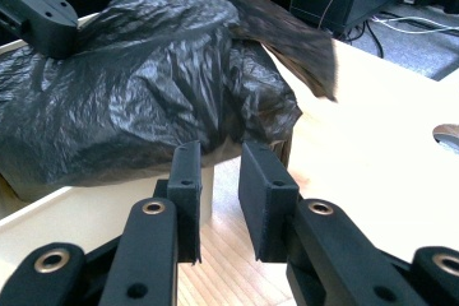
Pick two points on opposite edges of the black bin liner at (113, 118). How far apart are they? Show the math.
True size ≈ 9.3 cm
Opposite edges: (93, 19), (126, 180)
Size in the image = sqrt((126 - 93)^2 + (180 - 19)^2) = 164 px
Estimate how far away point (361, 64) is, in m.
0.394
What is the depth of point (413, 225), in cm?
24.0
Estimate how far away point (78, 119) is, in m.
0.142
